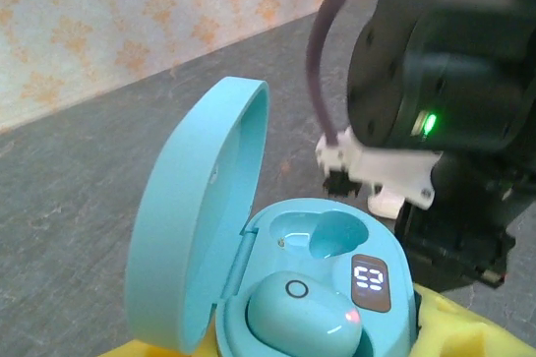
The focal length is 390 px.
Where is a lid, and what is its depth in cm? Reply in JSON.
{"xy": [198, 198], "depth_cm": 5.3}
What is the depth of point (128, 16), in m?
0.61
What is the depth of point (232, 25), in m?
0.75
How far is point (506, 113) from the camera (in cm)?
14.9
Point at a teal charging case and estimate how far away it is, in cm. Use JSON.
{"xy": [200, 257], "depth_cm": 7.7}
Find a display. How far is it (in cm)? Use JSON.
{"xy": [370, 277], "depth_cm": 8.3}
